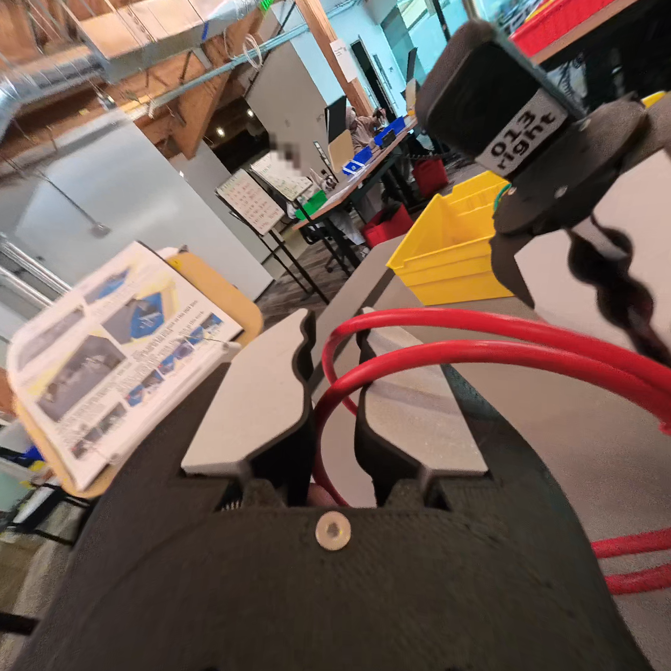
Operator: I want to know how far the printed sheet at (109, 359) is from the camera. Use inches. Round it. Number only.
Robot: 17
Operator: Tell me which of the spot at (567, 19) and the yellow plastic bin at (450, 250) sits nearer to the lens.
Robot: yellow plastic bin at (450, 250)
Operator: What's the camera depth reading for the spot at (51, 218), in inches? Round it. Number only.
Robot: 133
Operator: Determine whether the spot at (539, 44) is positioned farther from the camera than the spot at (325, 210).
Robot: No
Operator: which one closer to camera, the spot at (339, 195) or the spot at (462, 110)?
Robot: spot at (462, 110)
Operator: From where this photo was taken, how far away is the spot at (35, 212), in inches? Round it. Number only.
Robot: 129
